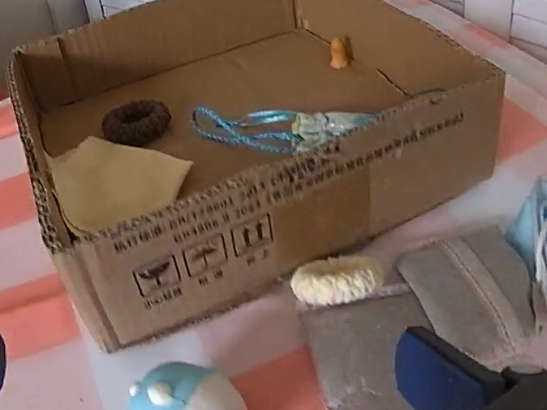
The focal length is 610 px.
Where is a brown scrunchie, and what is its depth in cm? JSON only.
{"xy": [136, 121], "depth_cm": 41.6}
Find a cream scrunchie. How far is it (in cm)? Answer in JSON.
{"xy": [349, 278], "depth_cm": 27.0}
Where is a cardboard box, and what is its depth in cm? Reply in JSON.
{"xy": [236, 47], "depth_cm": 49.5}
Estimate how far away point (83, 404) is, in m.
0.270
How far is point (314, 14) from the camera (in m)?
0.480
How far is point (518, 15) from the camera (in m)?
0.480
